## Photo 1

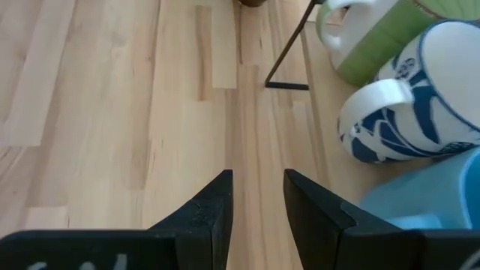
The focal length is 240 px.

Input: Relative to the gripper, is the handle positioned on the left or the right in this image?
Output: right
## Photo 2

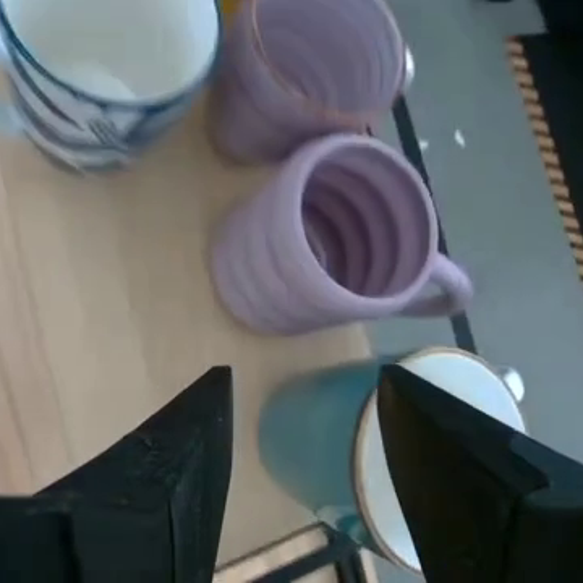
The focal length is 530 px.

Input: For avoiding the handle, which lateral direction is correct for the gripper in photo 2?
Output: left
